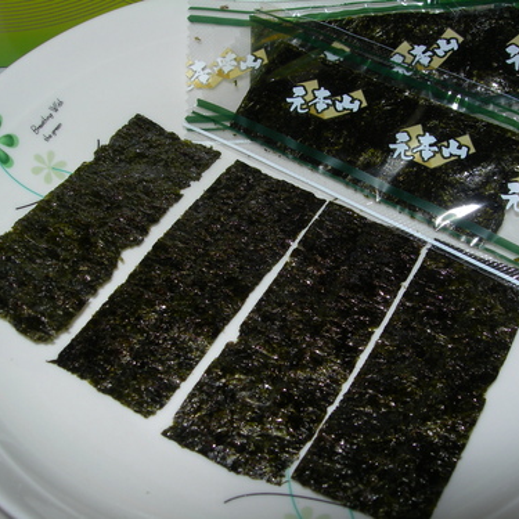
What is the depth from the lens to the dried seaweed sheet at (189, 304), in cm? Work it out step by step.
Edges: (282, 180), (104, 394)
Physical size across the line of sight ~ 8.4 cm
Size in the image = sqrt((282 - 104)**2 + (394 - 180)**2) = 278 px
Focal length ~ 760 px
Depth = focal length * physical size / size in the image = 760 * 8.4 / 278 = 23.0 cm
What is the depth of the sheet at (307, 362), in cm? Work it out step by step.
Edges: (382, 226), (221, 466)
Physical size across the line of sight ~ 8.3 cm
Size in the image = sqrt((382 - 221)**2 + (466 - 226)**2) = 289 px
Depth = focal length * physical size / size in the image = 760 * 8.3 / 289 = 21.8 cm
